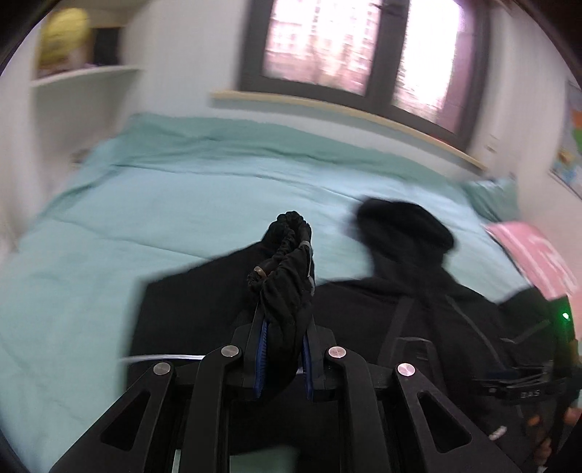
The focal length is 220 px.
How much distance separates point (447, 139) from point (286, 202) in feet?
3.076

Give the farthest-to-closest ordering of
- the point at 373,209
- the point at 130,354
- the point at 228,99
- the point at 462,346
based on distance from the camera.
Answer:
the point at 228,99 → the point at 373,209 → the point at 462,346 → the point at 130,354

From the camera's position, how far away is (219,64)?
0.595 m

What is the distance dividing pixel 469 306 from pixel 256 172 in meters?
0.630

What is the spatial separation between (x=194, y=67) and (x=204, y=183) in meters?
0.532

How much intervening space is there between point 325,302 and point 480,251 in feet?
1.921

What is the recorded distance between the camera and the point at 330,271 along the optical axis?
1.243 feet

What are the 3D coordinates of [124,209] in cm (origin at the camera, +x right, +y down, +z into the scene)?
(-35.4, -8.2, 39.9)

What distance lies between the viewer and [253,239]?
1.324ft

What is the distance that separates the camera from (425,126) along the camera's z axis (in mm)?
783

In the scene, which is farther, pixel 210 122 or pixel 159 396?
pixel 210 122

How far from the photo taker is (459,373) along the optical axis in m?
0.231

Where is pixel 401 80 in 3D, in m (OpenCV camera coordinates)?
(0.500, -0.721, 0.687)

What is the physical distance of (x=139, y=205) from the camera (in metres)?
0.418

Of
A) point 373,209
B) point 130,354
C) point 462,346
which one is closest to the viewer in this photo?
point 130,354

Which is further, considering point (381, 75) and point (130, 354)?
point (381, 75)

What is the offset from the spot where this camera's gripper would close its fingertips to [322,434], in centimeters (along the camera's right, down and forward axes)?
(3.7, 16.1, 4.2)

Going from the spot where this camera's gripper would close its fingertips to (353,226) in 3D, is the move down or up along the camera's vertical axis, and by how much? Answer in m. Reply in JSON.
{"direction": "up", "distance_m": 0.081}

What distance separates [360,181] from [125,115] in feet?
3.284

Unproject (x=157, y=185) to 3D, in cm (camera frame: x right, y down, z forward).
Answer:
(-32.7, -15.5, 49.0)

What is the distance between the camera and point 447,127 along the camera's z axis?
0.780 metres

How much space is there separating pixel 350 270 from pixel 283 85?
783 millimetres

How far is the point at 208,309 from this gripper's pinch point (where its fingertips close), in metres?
0.174

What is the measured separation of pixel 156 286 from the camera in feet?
0.947

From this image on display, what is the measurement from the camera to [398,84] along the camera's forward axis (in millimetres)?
699

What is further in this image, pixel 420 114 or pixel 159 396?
pixel 420 114

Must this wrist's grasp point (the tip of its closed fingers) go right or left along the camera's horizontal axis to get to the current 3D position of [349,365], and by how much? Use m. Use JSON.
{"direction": "right", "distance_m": 0.021}
